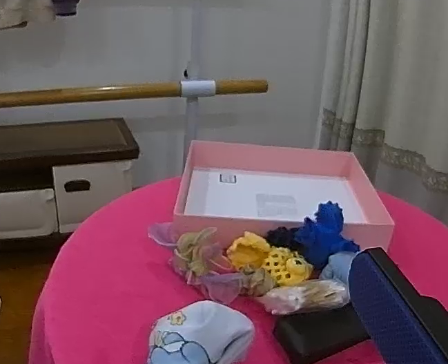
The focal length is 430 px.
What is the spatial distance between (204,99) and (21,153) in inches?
37.45

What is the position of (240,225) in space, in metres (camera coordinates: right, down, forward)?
(0.023, 0.058, 0.577)

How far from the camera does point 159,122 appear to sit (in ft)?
6.742

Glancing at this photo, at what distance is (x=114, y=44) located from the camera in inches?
71.53

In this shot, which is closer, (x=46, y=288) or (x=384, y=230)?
(x=46, y=288)

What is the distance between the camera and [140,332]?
45.0 centimetres

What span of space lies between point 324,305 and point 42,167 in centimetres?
142.4

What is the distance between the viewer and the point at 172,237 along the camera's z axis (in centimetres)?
58.7

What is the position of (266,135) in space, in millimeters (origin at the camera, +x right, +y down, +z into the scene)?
(234, -251, 2363)

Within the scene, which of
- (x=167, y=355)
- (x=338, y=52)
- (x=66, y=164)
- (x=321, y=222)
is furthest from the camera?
(x=338, y=52)

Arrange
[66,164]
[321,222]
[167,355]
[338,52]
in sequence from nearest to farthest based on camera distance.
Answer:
[167,355], [321,222], [66,164], [338,52]

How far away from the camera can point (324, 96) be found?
2060 millimetres

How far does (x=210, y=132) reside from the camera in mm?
2227

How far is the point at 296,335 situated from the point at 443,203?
4.266 ft

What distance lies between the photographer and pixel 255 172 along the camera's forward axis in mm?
822

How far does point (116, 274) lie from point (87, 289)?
4.8 cm

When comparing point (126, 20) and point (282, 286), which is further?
point (126, 20)

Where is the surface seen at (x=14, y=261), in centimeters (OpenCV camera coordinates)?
(-86.1, 35.5, 163.3)

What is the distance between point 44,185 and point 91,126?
35.5 cm

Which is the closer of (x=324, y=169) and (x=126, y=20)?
(x=324, y=169)

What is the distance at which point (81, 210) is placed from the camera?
5.734 feet

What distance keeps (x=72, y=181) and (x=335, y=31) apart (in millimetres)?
1354

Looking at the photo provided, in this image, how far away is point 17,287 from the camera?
150.4 centimetres
